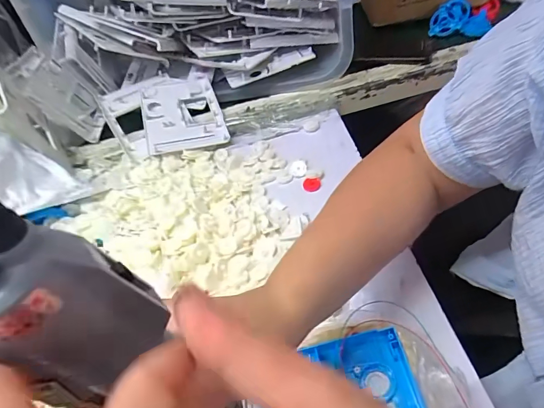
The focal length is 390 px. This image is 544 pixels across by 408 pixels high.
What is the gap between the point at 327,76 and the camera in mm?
630

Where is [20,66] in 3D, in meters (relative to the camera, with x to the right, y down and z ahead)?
(-0.396, -0.217, 0.641)

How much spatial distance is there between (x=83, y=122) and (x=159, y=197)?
0.234m

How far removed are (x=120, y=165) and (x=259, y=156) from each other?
218 mm

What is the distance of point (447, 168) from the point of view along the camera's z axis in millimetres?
320

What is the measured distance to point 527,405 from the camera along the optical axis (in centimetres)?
34.6

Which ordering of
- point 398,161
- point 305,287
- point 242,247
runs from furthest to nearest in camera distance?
1. point 242,247
2. point 398,161
3. point 305,287

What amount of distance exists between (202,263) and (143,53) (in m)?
0.390

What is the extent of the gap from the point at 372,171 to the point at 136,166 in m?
0.378

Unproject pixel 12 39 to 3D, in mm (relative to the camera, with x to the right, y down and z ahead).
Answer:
(-487, -309, 765)

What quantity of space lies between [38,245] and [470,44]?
724 millimetres

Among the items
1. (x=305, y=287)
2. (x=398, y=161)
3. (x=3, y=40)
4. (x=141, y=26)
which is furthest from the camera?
(x=3, y=40)

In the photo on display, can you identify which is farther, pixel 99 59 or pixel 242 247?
pixel 99 59

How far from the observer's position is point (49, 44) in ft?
2.136

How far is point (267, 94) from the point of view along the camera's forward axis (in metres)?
0.649

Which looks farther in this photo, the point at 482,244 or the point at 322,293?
the point at 482,244

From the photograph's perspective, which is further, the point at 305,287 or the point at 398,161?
the point at 398,161

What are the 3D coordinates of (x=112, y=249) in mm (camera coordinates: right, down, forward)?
(-180, 51, 453)

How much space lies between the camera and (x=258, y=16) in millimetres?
567

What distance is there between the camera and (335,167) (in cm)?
53.8

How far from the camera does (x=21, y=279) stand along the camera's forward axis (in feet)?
0.358

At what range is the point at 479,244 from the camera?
47.9cm

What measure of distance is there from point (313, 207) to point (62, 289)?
0.400 meters
